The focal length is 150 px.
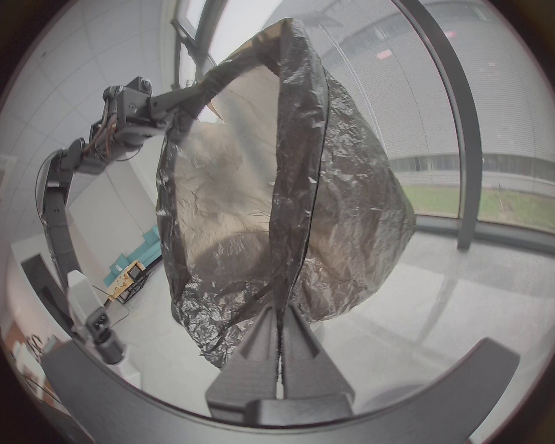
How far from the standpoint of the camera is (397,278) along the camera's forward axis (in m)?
0.476

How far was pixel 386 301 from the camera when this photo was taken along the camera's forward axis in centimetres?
43.3

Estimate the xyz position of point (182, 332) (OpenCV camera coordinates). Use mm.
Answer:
(-640, 740, 761)

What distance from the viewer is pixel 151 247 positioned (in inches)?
109.29

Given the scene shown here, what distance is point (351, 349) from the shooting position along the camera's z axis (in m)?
0.369

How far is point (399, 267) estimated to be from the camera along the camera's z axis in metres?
0.505

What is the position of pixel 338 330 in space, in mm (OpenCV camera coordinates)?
(222, 392, 447)

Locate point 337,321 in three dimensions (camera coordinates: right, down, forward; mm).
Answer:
(227, 375, 478)

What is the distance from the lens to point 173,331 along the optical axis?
31.30 inches

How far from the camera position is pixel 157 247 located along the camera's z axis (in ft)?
9.391

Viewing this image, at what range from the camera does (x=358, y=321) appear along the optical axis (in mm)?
438

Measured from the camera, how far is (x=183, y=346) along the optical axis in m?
0.650
